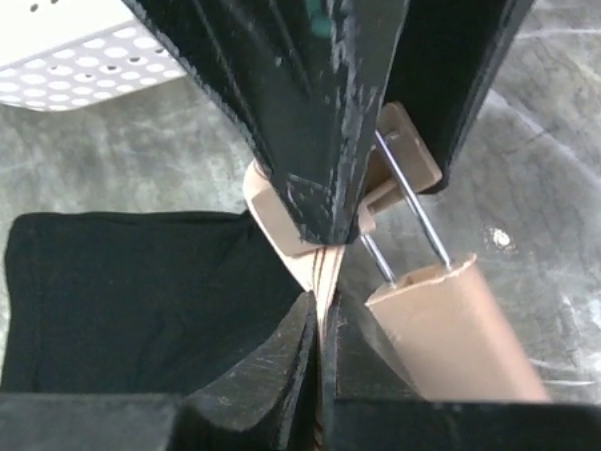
Let me know the depth of the point at (89,267). Answer in millimeters. -> 240mm
How much larger is the depth of the point at (569,339) than that of the point at (480,286)? Answer in millimeters. -> 72mm
Estimate the camera's range to the point at (528,119). Answer in millimeters. -> 199mm
Give the depth of the point at (139,82) relative to the camera. Answer in millimeters. -> 224mm
Can you tell if the point at (580,122) is more than 150mm away from the camera? -> yes
